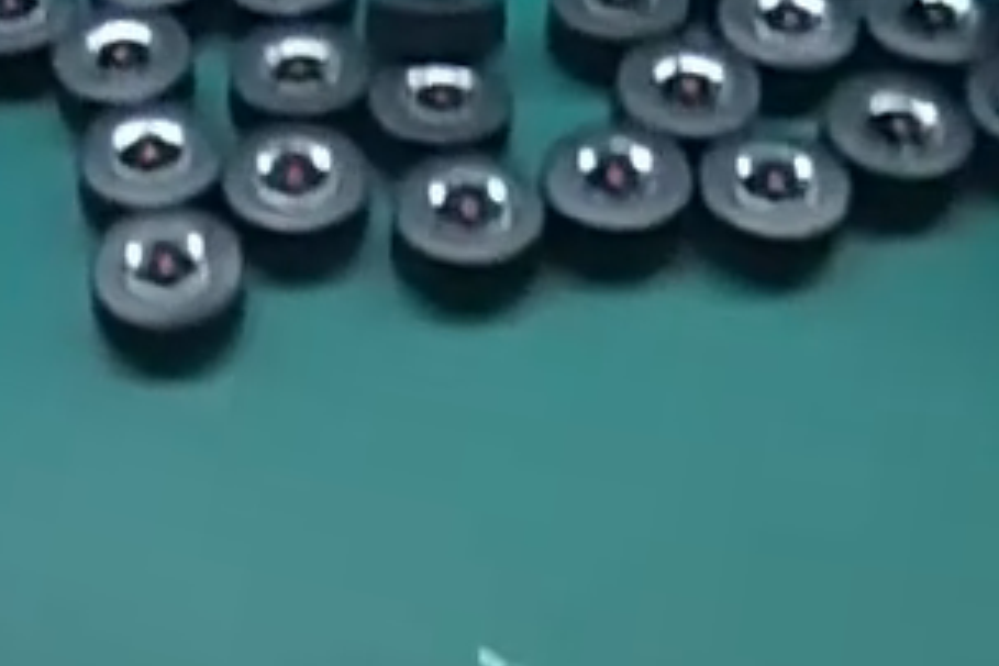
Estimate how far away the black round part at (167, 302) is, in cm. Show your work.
Opposite edges: (168, 211), (168, 374)
Actual span ~ 4.1 cm
Span in the image = 374 - 211 = 163 px
Focal length ~ 1920 px
Distance from the camera = focal length * actual span / span in the image = 1920 * 4.1 / 163 = 48.3 cm
